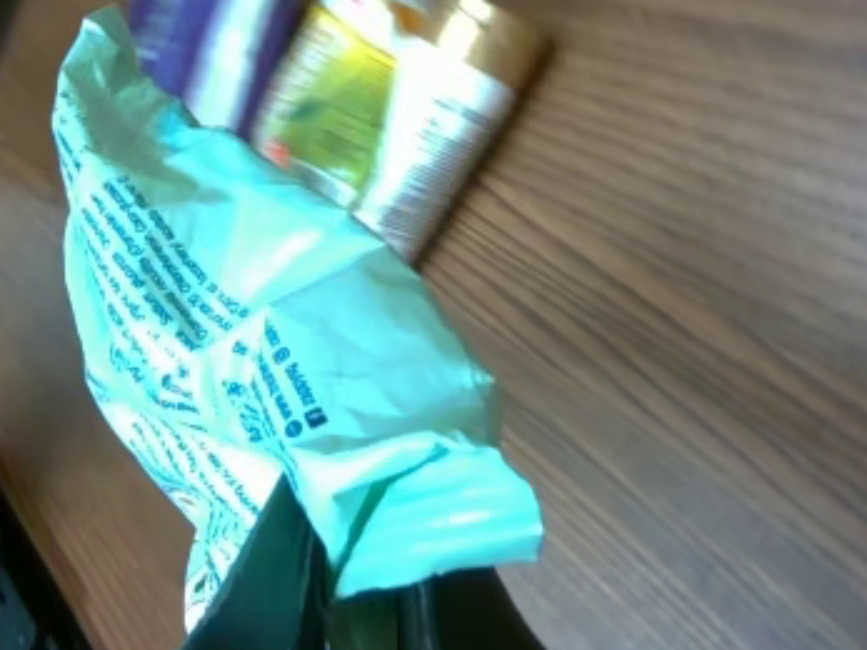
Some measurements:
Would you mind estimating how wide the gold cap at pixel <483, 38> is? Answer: About 2.4 cm.
